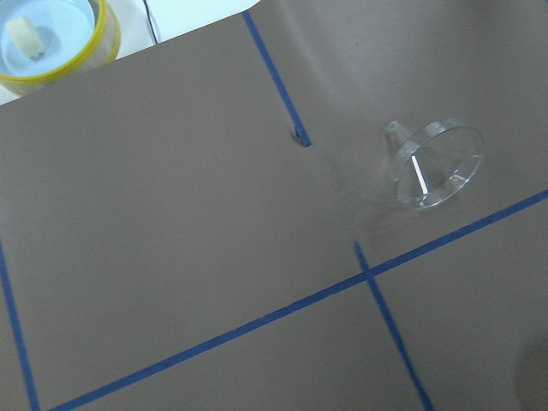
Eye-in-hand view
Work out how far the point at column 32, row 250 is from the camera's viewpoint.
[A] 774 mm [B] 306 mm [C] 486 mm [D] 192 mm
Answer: C
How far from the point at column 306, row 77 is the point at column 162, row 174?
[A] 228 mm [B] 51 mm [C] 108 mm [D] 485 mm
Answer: A
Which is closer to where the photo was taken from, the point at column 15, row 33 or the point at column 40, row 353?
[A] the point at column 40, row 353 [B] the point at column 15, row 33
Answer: A
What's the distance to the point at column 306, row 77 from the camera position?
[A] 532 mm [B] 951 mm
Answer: A
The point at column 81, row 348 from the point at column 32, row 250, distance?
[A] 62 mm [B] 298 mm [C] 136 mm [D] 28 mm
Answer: C
